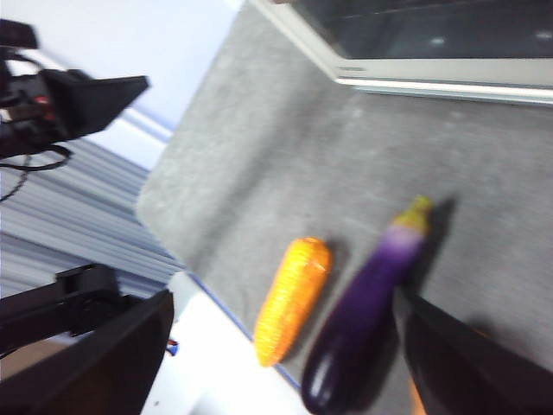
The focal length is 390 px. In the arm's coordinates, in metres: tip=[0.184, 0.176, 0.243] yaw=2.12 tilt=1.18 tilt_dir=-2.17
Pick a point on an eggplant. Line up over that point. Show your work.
Eggplant: at (352, 328)
Going straight down, the gripper lands at: (519, 400)
Offset right in the picture ≈ -0.097 m
Offset up in the picture ≈ 0.058 m
Picture right, in the arm's axes = (cos(yaw), sin(yaw)) = (cos(2.12), sin(2.12)) = (-0.522, 0.853)
Picture up, in the arm's axes = (-sin(yaw), cos(yaw)) = (-0.853, -0.522)
Move = offset right × picture right + offset up × picture up = -0.097 × (-0.522, 0.853) + 0.058 × (-0.853, -0.522) = (0.001, -0.113) m
Goal = tip + move = (0.184, 0.176) + (0.001, -0.113) = (0.185, 0.063) m
Distance to move = √(0.001² + (-0.113)²) = 0.113 m
Lined up before moving (within 0.02 m)? 0.113 ≥ 0.02, so no
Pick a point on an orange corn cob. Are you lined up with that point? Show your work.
Orange corn cob: at (300, 278)
Going straight down, the gripper lands at: (519, 400)
Offset right in the picture ≈ -0.147 m
Offset up in the picture ≈ 0.117 m
Picture right, in the arm's axes = (cos(yaw), sin(yaw)) = (cos(2.12), sin(2.12)) = (-0.522, 0.853)
Picture up, in the arm's axes = (-sin(yaw), cos(yaw)) = (-0.853, -0.522)
Move = offset right × picture right + offset up × picture up = -0.147 × (-0.522, 0.853) + 0.117 × (-0.853, -0.522) = (-0.023, -0.186) m
Goal = tip + move = (0.184, 0.176) + (-0.023, -0.186) = (0.161, -0.010) m
Distance to move = √((-0.023)² + (-0.186)²) = 0.187 m
Lined up (within 0.02 m)? 0.187 ≥ 0.02, so no
